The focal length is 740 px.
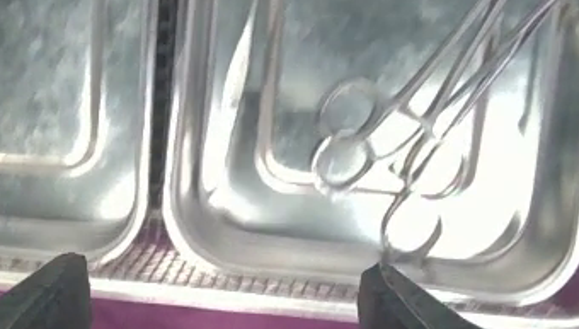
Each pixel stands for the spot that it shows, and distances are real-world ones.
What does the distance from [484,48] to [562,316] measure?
0.380 ft

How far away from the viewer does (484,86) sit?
320mm

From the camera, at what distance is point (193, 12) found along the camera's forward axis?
0.304 metres

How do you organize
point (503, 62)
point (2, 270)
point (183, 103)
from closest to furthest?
point (2, 270) → point (183, 103) → point (503, 62)

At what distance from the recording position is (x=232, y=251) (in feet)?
1.040

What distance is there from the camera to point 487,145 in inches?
12.72

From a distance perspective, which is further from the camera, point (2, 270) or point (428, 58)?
point (428, 58)

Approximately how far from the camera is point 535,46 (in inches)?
12.55

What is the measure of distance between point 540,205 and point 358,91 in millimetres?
91

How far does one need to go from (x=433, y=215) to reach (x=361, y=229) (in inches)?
1.24

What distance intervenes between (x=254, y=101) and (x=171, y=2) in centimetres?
5.6

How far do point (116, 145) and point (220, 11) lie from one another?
0.246ft

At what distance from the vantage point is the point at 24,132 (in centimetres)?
32.6

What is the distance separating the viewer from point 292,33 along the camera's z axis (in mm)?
319

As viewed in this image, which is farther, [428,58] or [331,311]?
[428,58]

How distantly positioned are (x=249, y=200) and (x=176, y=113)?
6.0 centimetres

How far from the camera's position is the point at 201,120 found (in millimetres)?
321

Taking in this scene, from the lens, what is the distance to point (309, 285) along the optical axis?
0.277 m

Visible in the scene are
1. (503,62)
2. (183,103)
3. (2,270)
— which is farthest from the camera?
(503,62)

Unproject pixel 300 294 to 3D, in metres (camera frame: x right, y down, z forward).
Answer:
(0.004, 0.048, 0.273)

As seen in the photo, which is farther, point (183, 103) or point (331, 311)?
point (183, 103)

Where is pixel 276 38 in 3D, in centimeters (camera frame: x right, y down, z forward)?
(-0.6, -5.4, 32.0)

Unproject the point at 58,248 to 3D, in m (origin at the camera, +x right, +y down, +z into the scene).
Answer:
(-0.101, 0.037, 0.316)
